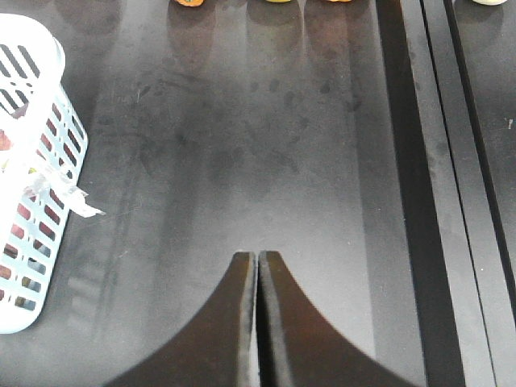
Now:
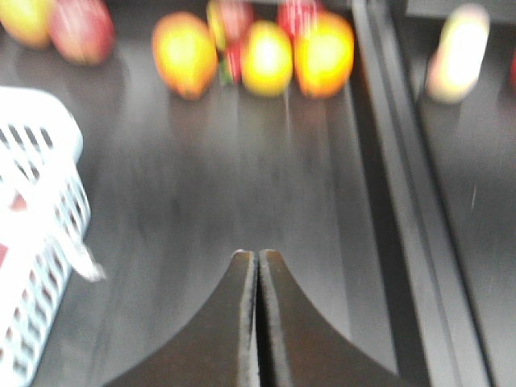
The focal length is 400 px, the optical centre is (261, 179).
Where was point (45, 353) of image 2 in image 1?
[53, 288]
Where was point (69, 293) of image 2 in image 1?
[73, 227]
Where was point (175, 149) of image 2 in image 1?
[176, 69]
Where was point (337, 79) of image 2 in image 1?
out of view
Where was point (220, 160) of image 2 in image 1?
[227, 82]
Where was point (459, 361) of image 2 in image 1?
[485, 298]
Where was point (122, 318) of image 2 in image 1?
[130, 252]
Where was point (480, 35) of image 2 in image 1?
out of view
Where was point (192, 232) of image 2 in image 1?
[198, 162]
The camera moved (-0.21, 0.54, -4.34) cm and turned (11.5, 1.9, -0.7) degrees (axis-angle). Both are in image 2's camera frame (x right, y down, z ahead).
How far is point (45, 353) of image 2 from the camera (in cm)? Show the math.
Same point in image 1: (53, 288)
Lens distortion: small
Without the rotation = (53, 288) rotated by (-11.5, -1.9, 0.7) degrees = (16, 381)
Shift in x = 16 - 45 = -29 px
Pixels from centre = 16 - 261 = -245 px
Depth = (focal length * move right - pixels from centre * move ahead) / shift = (400 * (-0.21) - (-245) * (-4.34)) / (-29) = (-84 - 1063.3) / (-29) = -1147.3 / (-29) = 39.6 cm
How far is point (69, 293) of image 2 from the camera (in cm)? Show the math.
Same point in image 1: (73, 227)
Lens distortion: small
Without the rotation = (73, 227) rotated by (-11.5, -1.9, 0.7) degrees = (46, 311)
Shift in x = 46 - 69 = -23 px
Pixels from centre = 46 - 261 = -215 px
Depth = (focal length * move right - pixels from centre * move ahead) / shift = (400 * (-0.21) - (-215) * (-4.34)) / (-23) = (-84 - 933.1) / (-23) = -1017.1 / (-23) = 44.2 cm
